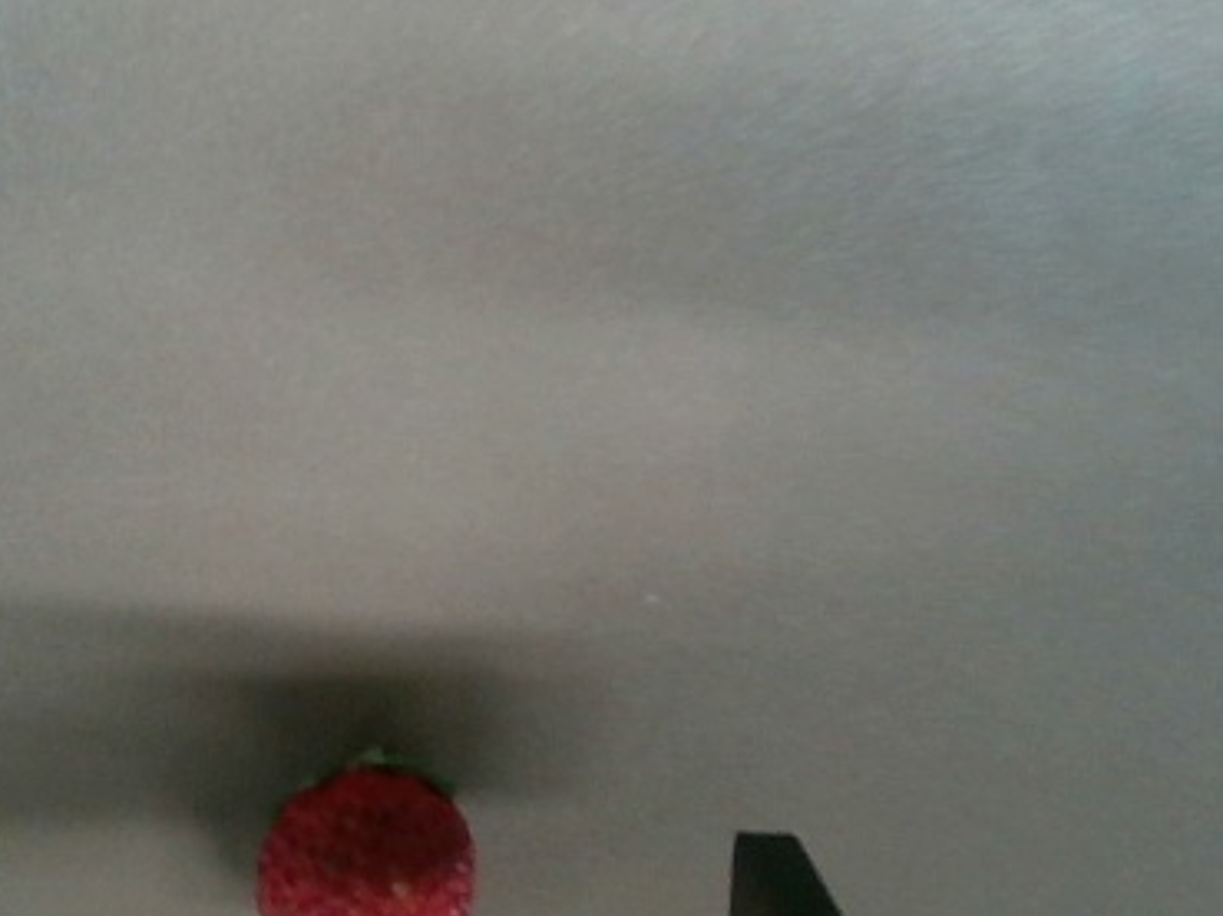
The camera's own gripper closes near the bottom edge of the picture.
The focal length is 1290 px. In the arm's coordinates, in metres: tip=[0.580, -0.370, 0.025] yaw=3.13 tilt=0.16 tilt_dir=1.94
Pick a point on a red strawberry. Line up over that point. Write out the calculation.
Red strawberry: at (368, 854)
Spot straight below the gripper: (359, 881)
Error right in the image ≈ 0.001 m
Error up in the image ≈ 0.003 m
Image right, in the arm's axes = (cos(yaw), sin(yaw)) = (cos(3.13), sin(3.13)) = (-1.000, 0.012)
Image up, in the arm's axes = (-sin(yaw), cos(yaw)) = (-0.012, -1.000)
Move = error right · image right + error up · image up = 0.001 · (-1.000, 0.012) + 0.003 · (-0.012, -1.000) = (-0.001, -0.003) m
Goal = tip + move = (0.580, -0.370) + (-0.001, -0.003) = (0.579, -0.373) m
Distance to move = √((-0.001)² + (-0.003)²) = 0.003 m
Lined up already (within 0.02 m)? 0.003 < 0.02, so yes
